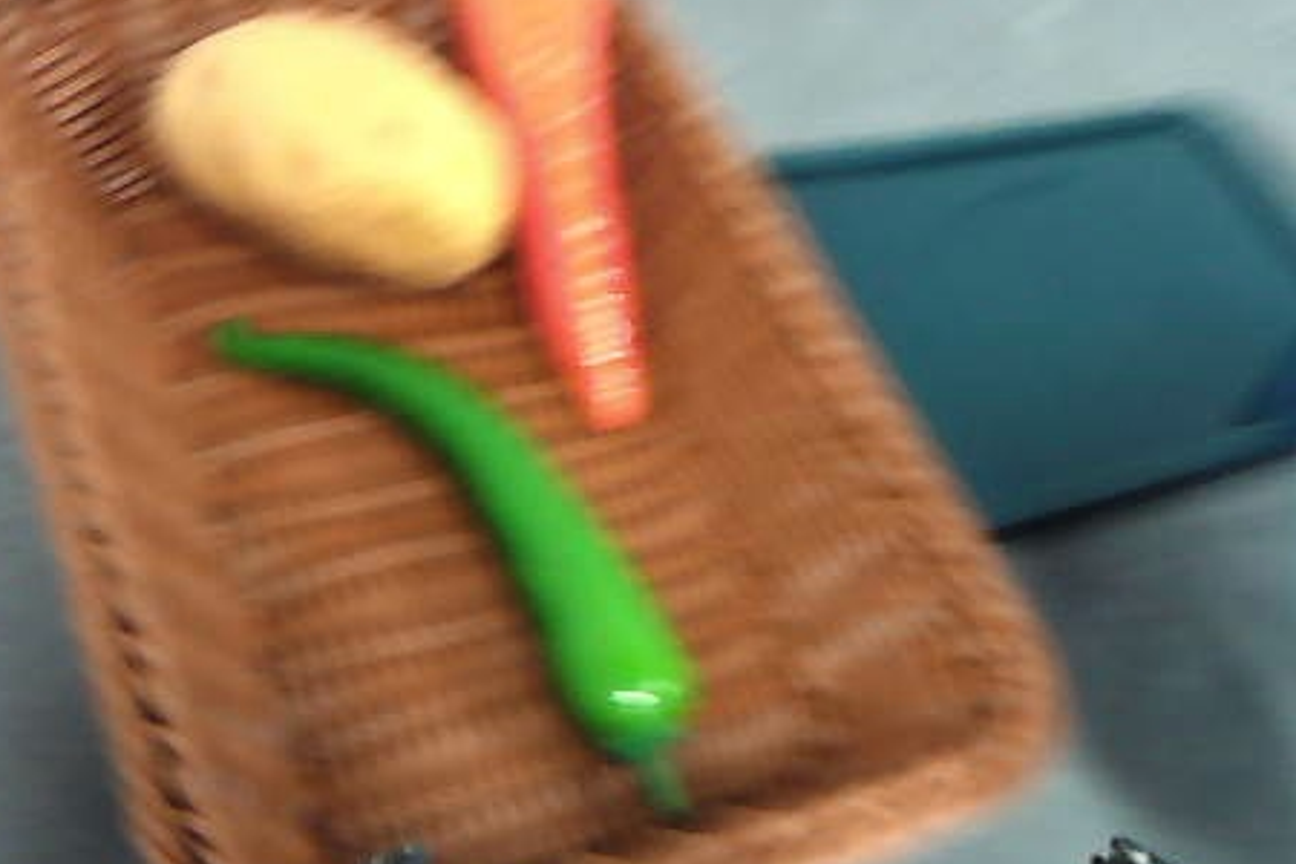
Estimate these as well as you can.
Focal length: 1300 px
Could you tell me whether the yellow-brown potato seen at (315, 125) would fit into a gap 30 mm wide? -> no
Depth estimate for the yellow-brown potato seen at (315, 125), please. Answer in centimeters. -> approximately 34.5 cm
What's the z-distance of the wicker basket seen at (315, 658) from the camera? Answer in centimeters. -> approximately 32.4 cm
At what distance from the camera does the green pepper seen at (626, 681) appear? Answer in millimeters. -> approximately 307 mm
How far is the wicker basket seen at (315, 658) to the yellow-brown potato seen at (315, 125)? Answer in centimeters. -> approximately 14.1 cm
